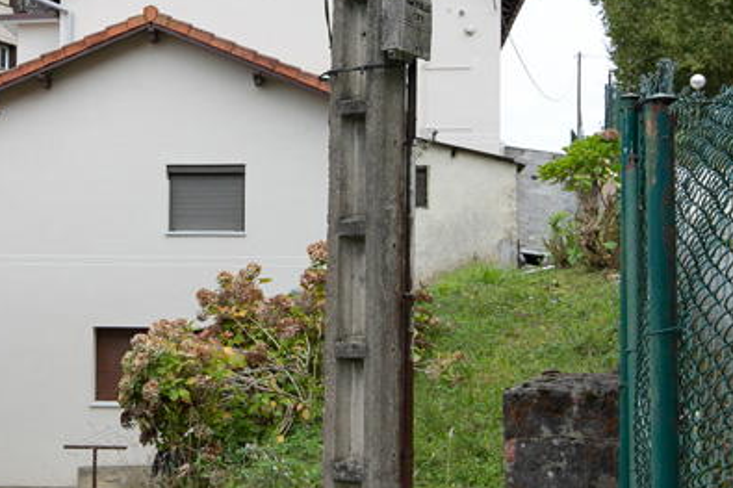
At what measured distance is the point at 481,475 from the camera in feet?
22.8

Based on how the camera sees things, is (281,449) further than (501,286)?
No

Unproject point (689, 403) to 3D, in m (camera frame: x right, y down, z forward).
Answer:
(0.75, 0.37, 2.80)

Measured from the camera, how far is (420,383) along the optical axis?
9519mm

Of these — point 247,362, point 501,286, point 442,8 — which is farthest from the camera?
point 442,8

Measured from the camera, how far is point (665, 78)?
412 centimetres

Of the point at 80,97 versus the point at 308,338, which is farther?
the point at 80,97

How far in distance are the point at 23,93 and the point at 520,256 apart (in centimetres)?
989

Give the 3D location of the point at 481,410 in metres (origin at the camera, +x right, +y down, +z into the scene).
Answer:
(0.82, 1.18, 8.51)

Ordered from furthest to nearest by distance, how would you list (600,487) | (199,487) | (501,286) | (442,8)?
(442,8)
(501,286)
(199,487)
(600,487)

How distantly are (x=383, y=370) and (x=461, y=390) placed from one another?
13.0 ft

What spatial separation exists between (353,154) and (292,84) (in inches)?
499

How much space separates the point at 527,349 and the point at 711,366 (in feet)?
26.5

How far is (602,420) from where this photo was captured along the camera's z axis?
470cm

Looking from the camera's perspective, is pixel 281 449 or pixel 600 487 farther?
pixel 281 449

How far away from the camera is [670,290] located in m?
2.73

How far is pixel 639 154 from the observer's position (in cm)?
365

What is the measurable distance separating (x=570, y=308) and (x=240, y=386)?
4974 millimetres

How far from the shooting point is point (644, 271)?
12.0 feet

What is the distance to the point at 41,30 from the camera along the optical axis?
24.1 metres

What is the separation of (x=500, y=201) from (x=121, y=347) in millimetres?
7652

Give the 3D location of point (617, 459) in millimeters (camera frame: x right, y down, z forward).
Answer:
(977, 839, 4695)

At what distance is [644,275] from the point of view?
3.67 metres
